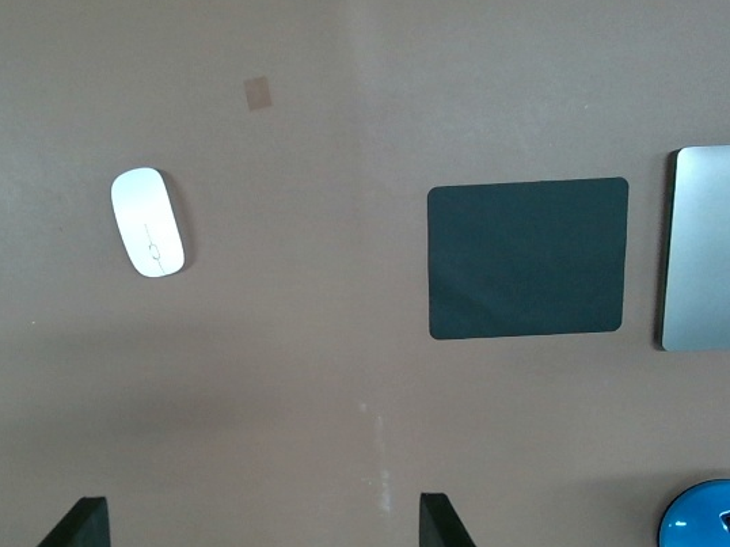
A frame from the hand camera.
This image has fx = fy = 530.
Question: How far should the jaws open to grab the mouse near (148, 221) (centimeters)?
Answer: 6.1 cm

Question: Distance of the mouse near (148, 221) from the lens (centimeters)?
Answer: 54.4 cm

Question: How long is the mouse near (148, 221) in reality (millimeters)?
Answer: 112 mm

